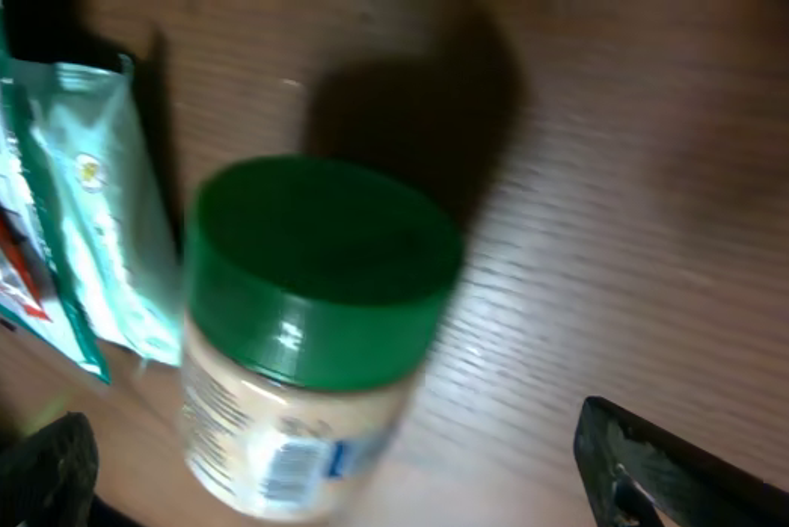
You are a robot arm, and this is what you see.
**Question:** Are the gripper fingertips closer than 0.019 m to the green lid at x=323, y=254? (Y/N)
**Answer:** N.

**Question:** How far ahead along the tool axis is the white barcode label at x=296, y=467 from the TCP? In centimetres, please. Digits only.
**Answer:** 1.5

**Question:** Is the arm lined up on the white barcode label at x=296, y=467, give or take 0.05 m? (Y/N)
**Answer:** Y.

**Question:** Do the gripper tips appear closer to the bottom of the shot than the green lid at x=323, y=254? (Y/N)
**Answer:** Y.

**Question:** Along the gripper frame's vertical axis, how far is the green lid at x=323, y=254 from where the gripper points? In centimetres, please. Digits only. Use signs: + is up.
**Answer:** 3.1

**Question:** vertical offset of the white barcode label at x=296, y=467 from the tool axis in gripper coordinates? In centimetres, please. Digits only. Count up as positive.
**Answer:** -2.1

